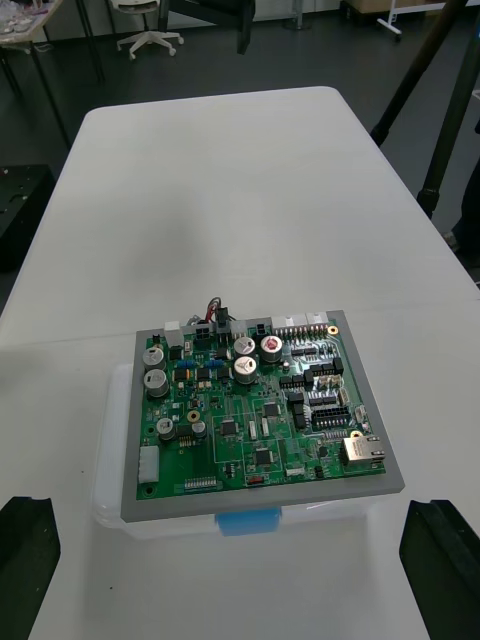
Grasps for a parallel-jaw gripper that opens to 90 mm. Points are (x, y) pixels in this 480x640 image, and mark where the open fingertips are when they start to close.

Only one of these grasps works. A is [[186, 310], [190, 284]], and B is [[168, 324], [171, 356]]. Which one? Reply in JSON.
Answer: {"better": "B", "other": "misses"}

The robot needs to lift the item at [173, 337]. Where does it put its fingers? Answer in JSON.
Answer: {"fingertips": [[152, 362], [196, 318]]}

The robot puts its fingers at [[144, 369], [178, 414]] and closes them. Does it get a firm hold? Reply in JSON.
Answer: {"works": false, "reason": "blocked"}

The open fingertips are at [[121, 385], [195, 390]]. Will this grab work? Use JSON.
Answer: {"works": true}

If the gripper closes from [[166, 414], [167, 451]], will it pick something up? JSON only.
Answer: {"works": true}

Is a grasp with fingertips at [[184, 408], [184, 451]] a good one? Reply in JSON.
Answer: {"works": false, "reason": "slips"}

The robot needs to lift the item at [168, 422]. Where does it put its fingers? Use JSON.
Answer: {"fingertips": [[170, 410], [172, 453]]}

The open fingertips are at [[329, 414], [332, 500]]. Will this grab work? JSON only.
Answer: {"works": false, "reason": "slips"}

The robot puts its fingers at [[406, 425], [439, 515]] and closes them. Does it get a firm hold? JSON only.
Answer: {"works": false, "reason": "misses"}

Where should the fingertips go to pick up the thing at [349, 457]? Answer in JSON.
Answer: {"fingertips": [[353, 428], [367, 481]]}

